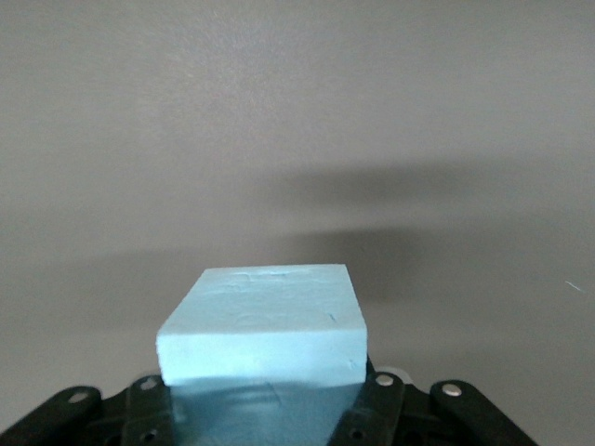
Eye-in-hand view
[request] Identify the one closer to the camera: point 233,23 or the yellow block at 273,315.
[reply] The camera can't see the yellow block from here.
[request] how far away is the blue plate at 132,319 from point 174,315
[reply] I can't spot any blue plate.
[request] is point 340,174 nearer to camera compared to the blue block at 266,325
[reply] No
[request] Quick one: depth of point 535,296?
[reply] 312 millimetres
